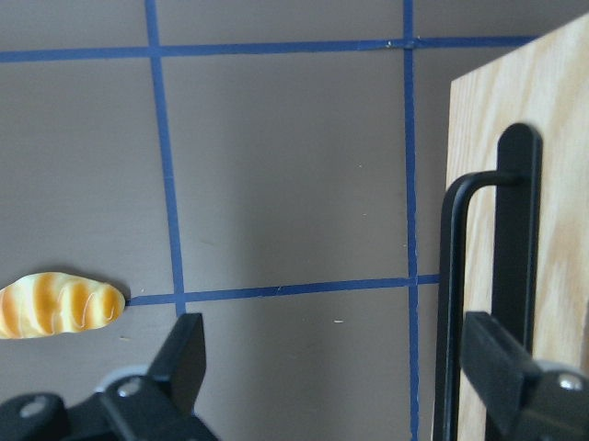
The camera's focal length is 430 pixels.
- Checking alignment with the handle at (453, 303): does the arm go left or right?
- I'm going with right.
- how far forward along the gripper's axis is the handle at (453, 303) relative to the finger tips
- Approx. 1.4 in.
